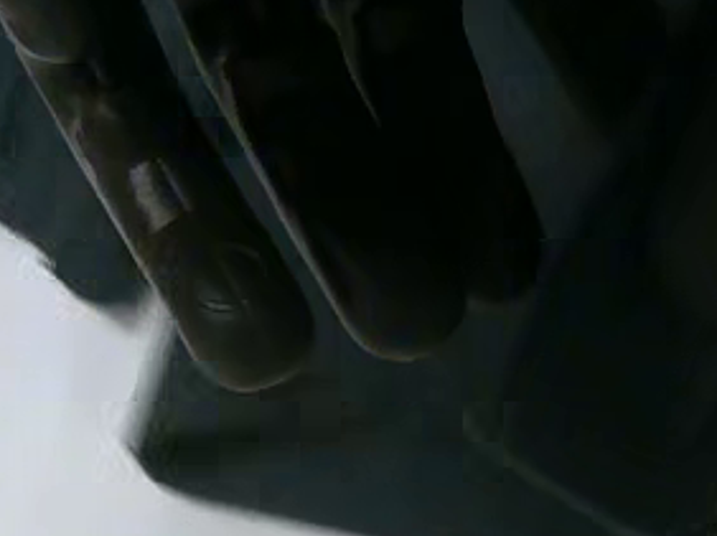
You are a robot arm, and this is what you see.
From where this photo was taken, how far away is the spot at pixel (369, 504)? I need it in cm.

About 29.1 centimetres.

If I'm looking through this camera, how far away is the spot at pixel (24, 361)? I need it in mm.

About 403 millimetres.

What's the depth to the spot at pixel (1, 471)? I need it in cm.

About 38.6 centimetres.

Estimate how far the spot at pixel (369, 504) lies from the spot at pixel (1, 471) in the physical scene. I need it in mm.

About 165 millimetres.

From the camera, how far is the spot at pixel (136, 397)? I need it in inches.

About 14.4 inches.

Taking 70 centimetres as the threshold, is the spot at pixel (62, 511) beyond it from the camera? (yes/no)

No.

